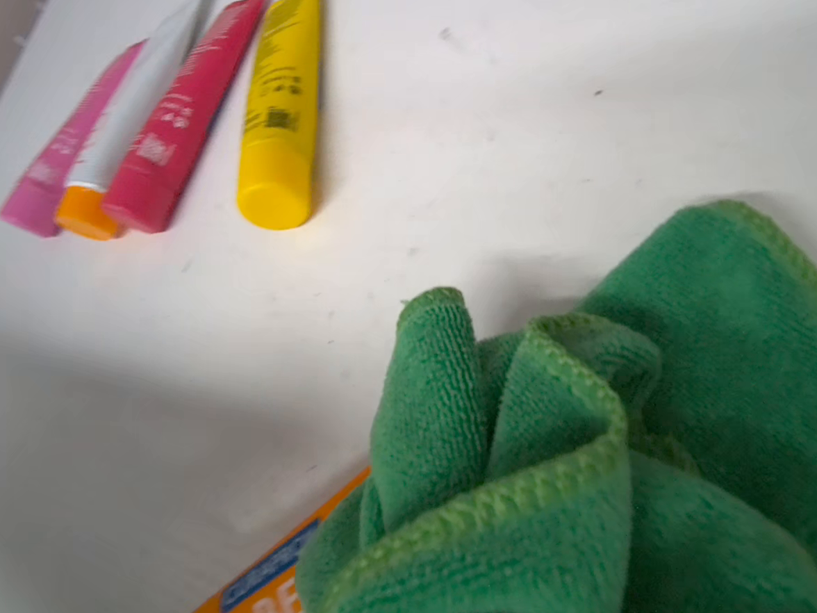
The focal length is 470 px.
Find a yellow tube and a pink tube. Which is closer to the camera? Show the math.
Yellow tube: at (272, 172), depth ≈ 16.7 cm
Pink tube: at (36, 197), depth ≈ 30.5 cm
Comparison: 16.7 < 30.5
Closer: yellow tube
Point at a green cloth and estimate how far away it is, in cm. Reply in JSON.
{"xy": [800, 487], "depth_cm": 7.9}
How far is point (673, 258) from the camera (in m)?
0.10
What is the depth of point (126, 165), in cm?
21.8
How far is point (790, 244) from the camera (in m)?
0.09
